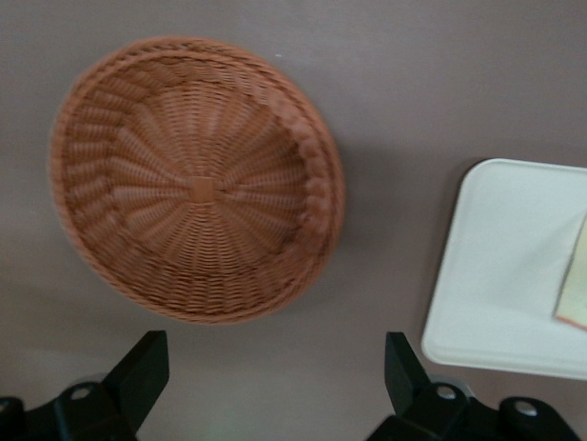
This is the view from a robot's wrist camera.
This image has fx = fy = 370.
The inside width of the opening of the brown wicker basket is 0.272 metres.
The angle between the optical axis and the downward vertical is 21 degrees.
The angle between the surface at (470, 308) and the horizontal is 0 degrees.
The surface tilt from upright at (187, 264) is 85 degrees.
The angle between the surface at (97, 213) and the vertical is 33 degrees.
